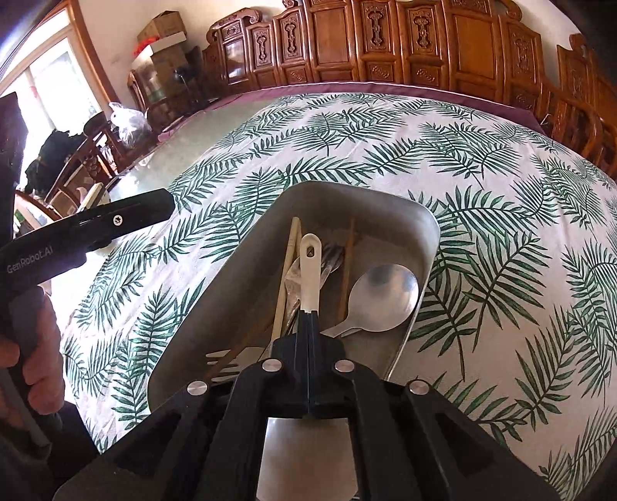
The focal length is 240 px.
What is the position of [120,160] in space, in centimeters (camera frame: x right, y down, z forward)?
(-112.4, -60.1, 100.5)

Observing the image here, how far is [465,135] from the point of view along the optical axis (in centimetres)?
28.2

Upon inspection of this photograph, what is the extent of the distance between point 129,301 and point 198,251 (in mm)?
118

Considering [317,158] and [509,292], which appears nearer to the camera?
[509,292]

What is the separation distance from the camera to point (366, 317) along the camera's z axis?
0.15 meters

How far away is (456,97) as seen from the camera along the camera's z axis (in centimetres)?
63.9

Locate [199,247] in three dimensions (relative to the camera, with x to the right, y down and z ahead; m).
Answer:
(-0.123, -0.015, 0.253)

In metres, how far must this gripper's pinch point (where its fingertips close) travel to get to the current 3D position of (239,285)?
0.07

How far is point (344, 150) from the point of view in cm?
30.4

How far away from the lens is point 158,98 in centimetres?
117.4

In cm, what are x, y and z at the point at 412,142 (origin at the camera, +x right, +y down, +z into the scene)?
(15.1, -16.9, 28.7)

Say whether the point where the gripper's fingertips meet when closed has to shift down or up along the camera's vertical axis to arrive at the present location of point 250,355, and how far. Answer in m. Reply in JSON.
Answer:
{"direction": "down", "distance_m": 0.034}

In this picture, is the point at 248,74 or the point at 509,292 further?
the point at 248,74

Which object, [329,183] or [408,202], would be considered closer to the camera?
[408,202]

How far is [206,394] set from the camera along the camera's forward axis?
64 mm

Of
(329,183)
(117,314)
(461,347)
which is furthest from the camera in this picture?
(117,314)

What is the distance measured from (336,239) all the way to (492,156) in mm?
275

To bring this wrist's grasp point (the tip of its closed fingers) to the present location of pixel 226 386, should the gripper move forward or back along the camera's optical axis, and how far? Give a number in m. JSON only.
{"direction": "back", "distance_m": 0.057}

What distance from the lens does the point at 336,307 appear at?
171 millimetres

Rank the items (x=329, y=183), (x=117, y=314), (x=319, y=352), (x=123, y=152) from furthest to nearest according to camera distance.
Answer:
(x=123, y=152) → (x=117, y=314) → (x=329, y=183) → (x=319, y=352)

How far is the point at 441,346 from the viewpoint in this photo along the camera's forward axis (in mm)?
140

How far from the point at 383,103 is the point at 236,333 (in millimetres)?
493

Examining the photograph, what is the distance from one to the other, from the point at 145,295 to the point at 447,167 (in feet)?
1.31

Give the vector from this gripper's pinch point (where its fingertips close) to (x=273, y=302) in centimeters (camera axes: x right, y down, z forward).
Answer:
(-2.8, -0.2, 6.0)

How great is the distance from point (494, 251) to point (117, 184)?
88.1cm

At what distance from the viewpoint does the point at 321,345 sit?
9.6 centimetres

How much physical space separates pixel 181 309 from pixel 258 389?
0.581ft
